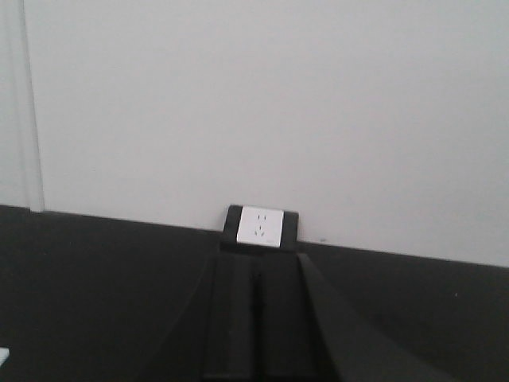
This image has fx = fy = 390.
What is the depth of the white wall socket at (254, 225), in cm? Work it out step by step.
Real span ≈ 8.5 cm
Endpoints: (239, 223), (282, 229)
Span in pixels = √((282 − 239)² + (229 − 223)²) = 43 px
Depth = focal length × real span / span in pixels = 390 × 8.5 / 43 = 77.1 cm
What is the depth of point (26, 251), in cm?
72.5
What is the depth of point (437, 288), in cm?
69.8
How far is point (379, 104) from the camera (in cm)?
72.3
